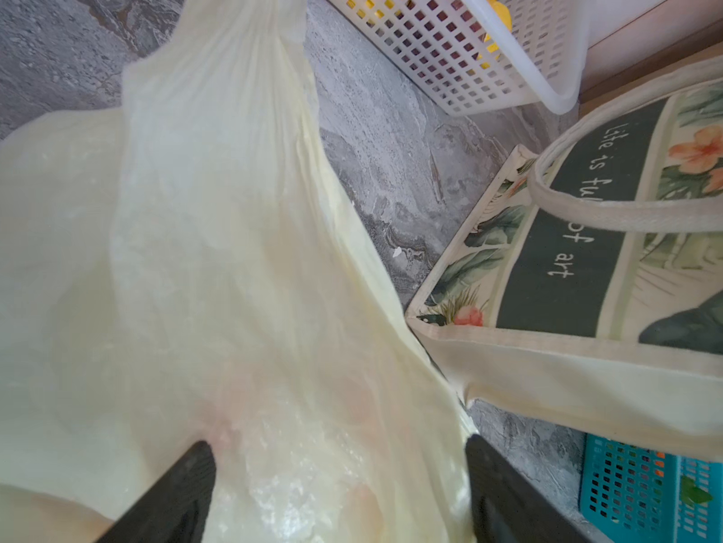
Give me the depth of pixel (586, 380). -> Pixel (586, 380) sits about 7.9 inches away.
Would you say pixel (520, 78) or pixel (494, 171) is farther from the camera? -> It's pixel (494, 171).
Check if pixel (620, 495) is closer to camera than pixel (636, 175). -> No.
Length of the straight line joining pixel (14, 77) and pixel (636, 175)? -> It's about 15.0 inches.
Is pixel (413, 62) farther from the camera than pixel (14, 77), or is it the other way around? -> That's pixel (413, 62).
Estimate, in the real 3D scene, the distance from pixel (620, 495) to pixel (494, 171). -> It's about 17.6 inches.
